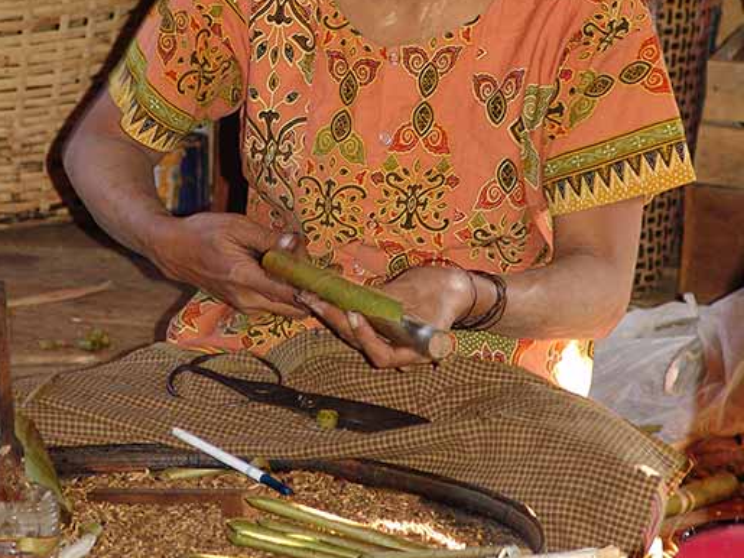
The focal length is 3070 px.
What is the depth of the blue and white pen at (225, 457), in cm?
367.0
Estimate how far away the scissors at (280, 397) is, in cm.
415.1
